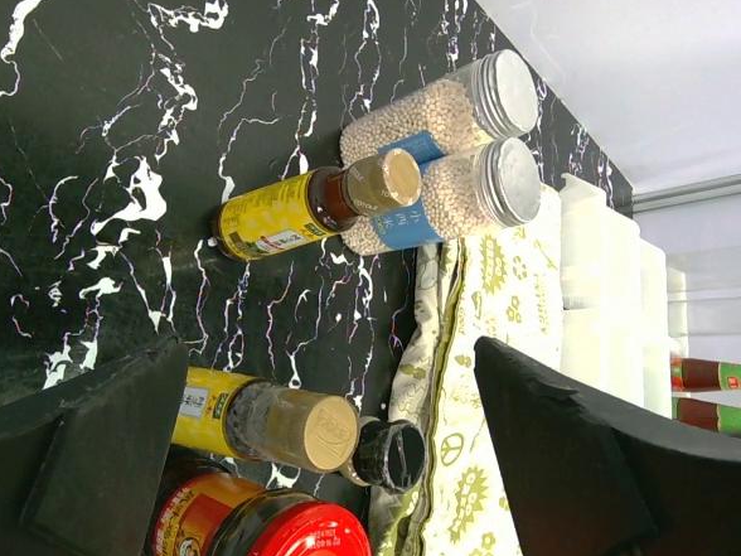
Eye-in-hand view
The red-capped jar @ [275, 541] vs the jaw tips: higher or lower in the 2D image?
lower
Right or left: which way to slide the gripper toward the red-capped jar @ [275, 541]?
left
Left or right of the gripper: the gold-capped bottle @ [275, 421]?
left
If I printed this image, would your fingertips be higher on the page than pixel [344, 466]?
yes
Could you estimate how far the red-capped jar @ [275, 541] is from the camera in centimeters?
18.7
